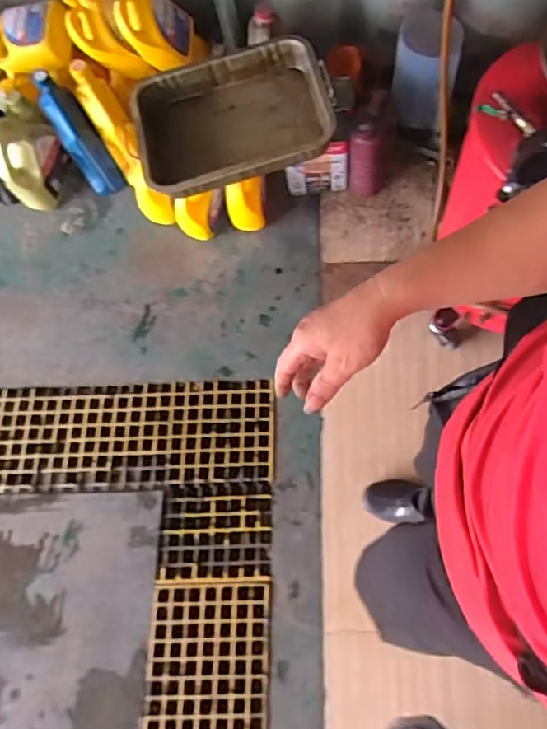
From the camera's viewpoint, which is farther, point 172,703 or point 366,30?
point 366,30

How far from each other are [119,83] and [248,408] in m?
1.05

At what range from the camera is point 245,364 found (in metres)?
1.67

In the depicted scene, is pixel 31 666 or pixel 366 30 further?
pixel 366 30

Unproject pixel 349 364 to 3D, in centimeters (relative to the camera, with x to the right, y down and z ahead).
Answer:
(7.0, -0.2, 50.3)

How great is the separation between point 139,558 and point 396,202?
1.28 meters

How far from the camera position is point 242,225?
174.9 centimetres

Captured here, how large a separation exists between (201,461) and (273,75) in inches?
43.89

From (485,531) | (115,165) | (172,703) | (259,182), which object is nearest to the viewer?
(485,531)

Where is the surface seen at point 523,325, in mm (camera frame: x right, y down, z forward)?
(266, -42, 574)

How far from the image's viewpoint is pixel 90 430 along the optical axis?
1686 mm

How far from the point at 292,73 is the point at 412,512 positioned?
127.3 cm

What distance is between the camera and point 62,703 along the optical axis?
4.900ft

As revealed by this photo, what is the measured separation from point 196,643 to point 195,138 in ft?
4.20

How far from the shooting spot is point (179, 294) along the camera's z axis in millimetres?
1751

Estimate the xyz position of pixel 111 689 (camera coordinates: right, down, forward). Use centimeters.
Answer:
(-36.0, 74.6, 147.5)

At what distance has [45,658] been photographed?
5.019 feet

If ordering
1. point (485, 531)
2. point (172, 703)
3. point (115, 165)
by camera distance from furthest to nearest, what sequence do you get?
point (115, 165)
point (172, 703)
point (485, 531)

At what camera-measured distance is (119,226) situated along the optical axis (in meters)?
1.82

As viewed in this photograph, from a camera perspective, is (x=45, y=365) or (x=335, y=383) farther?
(x=45, y=365)

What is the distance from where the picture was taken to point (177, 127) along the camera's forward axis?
5.075 feet

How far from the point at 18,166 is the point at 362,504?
1.33m

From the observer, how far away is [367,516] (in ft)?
4.87
